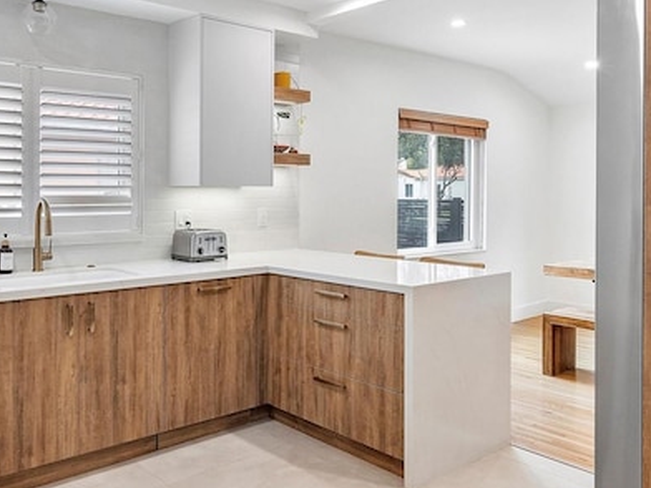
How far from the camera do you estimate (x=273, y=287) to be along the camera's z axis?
354 cm

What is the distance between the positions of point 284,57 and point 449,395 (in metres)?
2.41

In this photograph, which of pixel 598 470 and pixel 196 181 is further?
pixel 196 181

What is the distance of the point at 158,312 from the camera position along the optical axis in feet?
10.1

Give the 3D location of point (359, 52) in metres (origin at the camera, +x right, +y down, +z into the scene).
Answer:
(0.25, -1.42, 4.82)

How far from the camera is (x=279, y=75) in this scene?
13.4 ft

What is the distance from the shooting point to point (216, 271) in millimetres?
3336

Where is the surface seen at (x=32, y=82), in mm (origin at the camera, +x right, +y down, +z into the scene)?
(-1515, -836, 3176)

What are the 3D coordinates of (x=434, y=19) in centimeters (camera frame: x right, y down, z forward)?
(71, -150, 436)

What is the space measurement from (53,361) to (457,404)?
1.83 m

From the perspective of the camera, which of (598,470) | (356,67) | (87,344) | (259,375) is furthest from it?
(356,67)

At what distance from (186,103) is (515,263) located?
4027 millimetres

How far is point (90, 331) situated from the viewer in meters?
2.84

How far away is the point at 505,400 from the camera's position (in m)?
3.46

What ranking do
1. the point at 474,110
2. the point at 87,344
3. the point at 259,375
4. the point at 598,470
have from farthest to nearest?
1. the point at 474,110
2. the point at 259,375
3. the point at 87,344
4. the point at 598,470

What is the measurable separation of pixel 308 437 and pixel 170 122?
1.93 meters

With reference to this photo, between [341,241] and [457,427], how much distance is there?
193cm

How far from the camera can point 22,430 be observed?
2659mm

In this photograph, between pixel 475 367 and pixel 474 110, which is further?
pixel 474 110

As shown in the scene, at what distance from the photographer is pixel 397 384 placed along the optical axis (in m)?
2.97

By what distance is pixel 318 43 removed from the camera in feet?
14.8

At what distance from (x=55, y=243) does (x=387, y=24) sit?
2.61m

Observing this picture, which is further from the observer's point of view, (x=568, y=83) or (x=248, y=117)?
(x=568, y=83)
